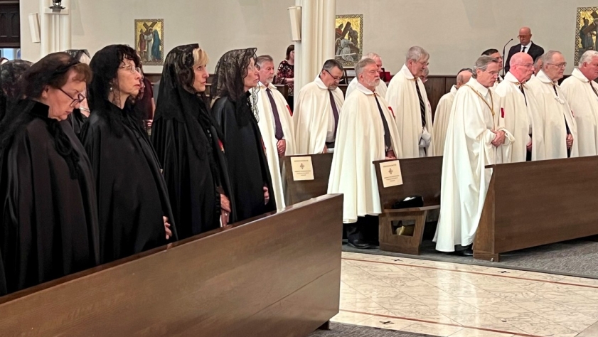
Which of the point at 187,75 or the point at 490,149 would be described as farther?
the point at 490,149

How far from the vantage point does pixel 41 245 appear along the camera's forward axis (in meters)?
3.35

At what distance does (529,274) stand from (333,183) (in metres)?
2.14

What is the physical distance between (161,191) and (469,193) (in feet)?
14.9

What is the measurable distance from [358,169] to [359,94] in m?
0.73

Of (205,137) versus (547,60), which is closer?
(205,137)

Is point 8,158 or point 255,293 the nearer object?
point 8,158

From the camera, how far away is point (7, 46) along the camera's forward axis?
19.9m

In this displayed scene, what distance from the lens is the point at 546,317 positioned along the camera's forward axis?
5937mm

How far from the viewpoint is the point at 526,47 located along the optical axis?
13869 millimetres

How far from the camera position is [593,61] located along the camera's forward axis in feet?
32.5

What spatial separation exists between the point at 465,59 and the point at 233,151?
10592 millimetres

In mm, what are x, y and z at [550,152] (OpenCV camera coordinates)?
(2597, -164, 9231)

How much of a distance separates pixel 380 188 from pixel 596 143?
301 cm

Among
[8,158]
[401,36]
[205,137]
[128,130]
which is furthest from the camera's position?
[401,36]

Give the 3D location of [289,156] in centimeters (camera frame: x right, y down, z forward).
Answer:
(-9, -11, 864)

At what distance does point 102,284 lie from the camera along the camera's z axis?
3.03m

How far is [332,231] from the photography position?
216 inches

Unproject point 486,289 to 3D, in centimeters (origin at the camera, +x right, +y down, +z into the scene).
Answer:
(142, 92, 675)

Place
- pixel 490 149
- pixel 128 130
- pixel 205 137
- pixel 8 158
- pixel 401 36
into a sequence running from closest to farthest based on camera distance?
pixel 8 158
pixel 128 130
pixel 205 137
pixel 490 149
pixel 401 36

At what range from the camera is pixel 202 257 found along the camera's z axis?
148 inches

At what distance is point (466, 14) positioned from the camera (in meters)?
15.7

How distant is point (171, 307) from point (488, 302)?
3419mm
